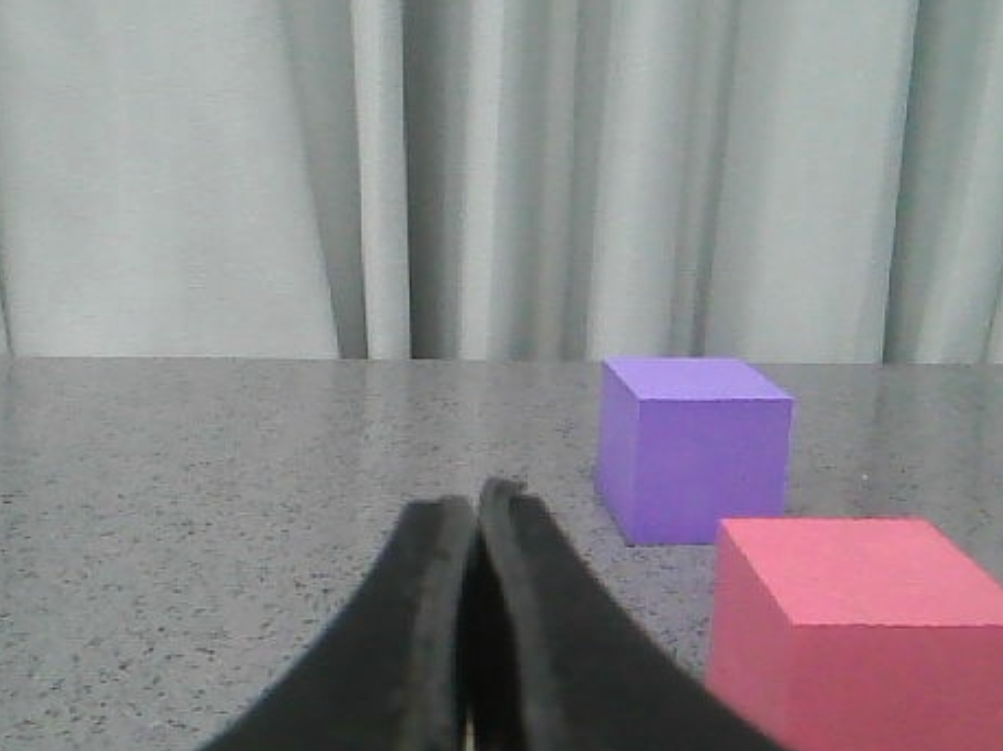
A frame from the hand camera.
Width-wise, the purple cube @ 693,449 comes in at 8 cm.
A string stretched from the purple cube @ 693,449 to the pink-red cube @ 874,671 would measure 17 cm.
